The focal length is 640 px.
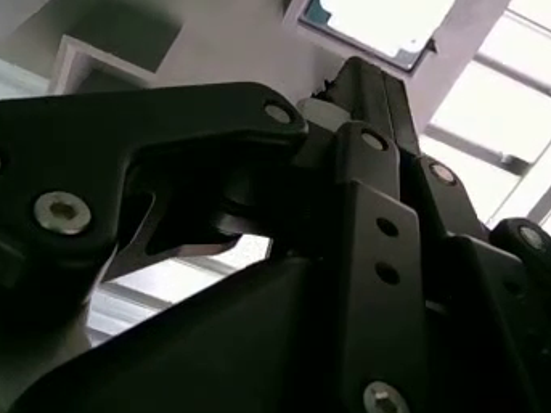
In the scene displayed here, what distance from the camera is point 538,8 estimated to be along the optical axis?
0.769 ft

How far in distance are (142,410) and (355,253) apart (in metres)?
0.035

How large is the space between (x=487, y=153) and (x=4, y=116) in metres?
0.233

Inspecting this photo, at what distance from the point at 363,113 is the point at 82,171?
0.255ft

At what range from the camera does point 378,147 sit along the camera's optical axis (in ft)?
0.403

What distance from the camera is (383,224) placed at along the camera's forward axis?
0.098m

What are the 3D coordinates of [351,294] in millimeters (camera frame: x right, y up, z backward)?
(9, -11, -79)

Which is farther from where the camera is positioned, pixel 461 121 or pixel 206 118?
pixel 461 121

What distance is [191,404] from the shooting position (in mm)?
67

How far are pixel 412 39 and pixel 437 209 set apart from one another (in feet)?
0.420

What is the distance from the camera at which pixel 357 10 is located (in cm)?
22.1

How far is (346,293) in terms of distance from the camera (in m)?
0.079

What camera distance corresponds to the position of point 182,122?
103 mm

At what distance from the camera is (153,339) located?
0.072m

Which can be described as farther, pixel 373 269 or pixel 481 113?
pixel 481 113

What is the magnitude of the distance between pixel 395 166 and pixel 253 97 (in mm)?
30

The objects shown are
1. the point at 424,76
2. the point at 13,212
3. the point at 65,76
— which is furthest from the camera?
the point at 424,76

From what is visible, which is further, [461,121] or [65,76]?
[461,121]

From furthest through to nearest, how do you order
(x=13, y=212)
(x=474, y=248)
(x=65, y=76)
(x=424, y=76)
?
1. (x=424, y=76)
2. (x=65, y=76)
3. (x=474, y=248)
4. (x=13, y=212)

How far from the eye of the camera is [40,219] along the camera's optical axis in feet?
0.248

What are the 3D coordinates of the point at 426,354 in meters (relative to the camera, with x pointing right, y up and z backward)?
(0.018, -0.017, -0.076)

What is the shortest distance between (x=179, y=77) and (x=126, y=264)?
171mm

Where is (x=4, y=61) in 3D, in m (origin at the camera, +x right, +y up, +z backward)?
(-0.113, 0.060, -0.267)
